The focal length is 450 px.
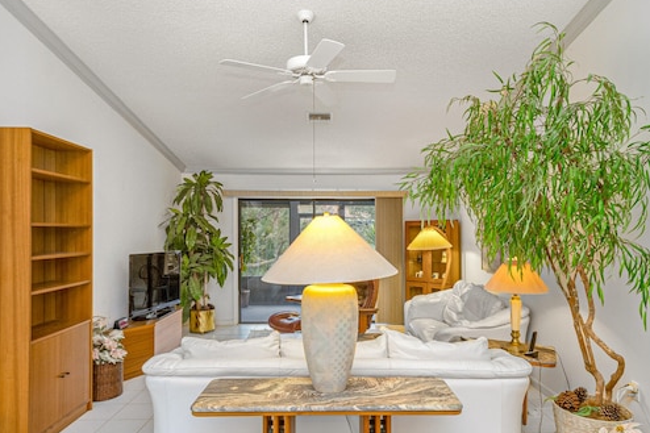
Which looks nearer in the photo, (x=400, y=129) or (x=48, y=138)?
(x=48, y=138)

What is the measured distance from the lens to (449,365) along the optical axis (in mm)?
2129

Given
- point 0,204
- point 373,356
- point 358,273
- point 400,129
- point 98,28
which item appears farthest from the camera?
point 400,129

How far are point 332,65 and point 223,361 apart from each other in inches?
98.0

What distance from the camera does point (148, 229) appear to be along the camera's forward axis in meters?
5.37

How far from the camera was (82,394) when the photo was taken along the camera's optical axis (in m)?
3.25

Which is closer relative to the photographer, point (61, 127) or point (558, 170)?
point (558, 170)

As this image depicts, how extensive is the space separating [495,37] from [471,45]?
18cm

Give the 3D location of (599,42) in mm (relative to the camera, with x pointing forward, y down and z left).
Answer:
(2835, -1086, -1725)

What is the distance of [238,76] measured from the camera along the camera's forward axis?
12.8 feet

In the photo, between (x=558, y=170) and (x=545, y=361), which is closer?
(x=558, y=170)

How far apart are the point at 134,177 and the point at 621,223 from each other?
4.61m

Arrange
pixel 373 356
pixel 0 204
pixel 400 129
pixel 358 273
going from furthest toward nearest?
1. pixel 400 129
2. pixel 0 204
3. pixel 373 356
4. pixel 358 273

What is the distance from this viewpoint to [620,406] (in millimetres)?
2233

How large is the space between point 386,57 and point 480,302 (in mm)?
2854

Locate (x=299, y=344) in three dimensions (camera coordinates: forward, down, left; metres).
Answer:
(2.33, 0.68, 0.13)

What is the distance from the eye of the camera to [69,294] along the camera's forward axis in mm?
3355

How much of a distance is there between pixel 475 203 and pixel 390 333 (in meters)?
0.85

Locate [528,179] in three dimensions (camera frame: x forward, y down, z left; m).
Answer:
(1.84, -0.15, -0.84)

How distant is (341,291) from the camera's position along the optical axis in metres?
1.88

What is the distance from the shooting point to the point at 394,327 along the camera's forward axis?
6.69m

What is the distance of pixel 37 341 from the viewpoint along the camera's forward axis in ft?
8.89

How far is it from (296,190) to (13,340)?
4.80m
